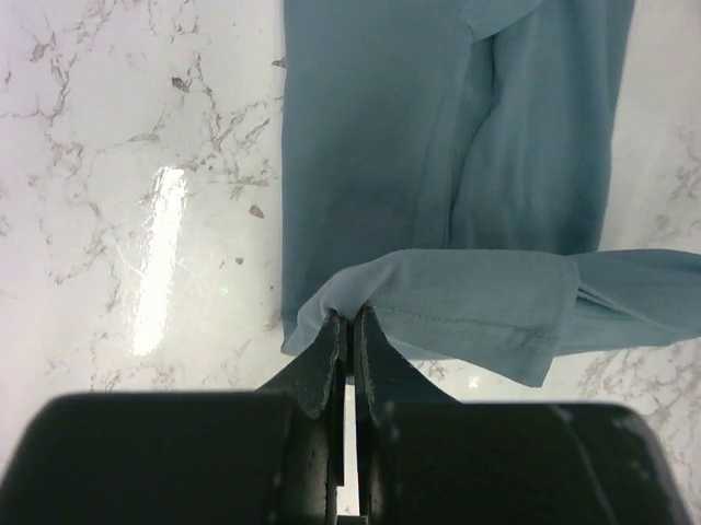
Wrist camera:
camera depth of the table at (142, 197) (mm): 257
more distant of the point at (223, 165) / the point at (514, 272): point at (223, 165)
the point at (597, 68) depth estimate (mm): 304
